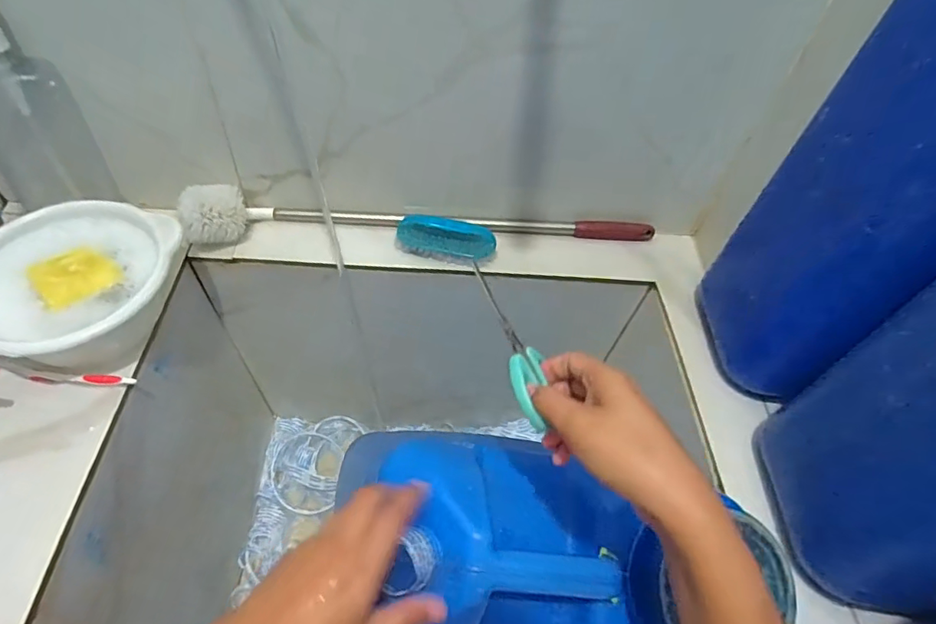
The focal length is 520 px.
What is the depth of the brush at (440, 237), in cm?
65.3
